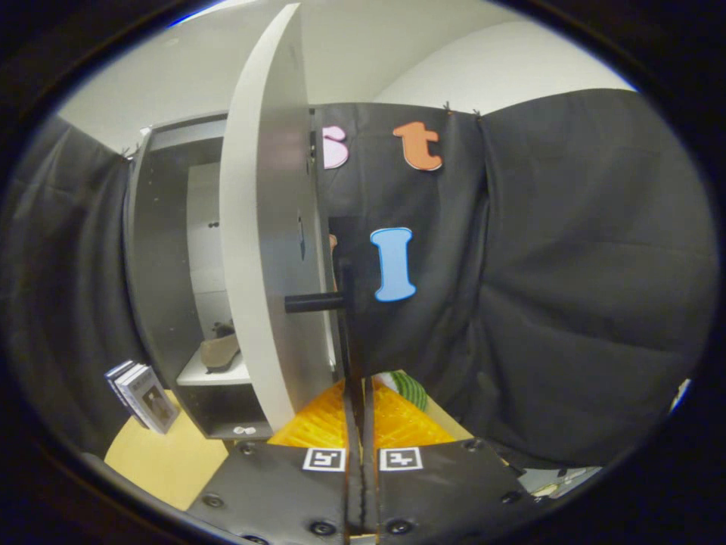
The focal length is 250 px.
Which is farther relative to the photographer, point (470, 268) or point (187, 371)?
point (470, 268)

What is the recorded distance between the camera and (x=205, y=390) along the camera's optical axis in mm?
483

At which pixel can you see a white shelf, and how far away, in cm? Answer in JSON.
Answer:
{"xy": [214, 375], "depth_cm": 41.0}

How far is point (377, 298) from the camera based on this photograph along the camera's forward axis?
95.0 centimetres

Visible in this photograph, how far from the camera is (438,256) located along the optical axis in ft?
3.124

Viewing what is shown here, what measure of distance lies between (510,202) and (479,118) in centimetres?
52.9

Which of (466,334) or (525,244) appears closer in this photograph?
(525,244)

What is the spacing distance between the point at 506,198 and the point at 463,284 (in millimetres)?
448

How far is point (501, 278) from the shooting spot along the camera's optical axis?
883 mm

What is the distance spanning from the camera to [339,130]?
82.8 centimetres

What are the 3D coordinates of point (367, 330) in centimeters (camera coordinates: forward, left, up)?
(98.0, -2.0, -26.9)

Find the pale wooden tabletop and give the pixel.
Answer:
(153, 462)

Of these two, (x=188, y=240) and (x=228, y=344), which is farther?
(x=188, y=240)

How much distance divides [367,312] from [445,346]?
0.416 metres

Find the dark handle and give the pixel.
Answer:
(316, 303)

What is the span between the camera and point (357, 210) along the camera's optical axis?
34.99 inches

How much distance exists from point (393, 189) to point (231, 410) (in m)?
1.005

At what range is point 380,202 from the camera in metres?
0.892

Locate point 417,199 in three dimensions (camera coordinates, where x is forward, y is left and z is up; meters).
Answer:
(0.917, -0.213, 0.329)

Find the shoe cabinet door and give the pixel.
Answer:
(267, 250)

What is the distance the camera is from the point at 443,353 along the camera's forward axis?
104.8cm
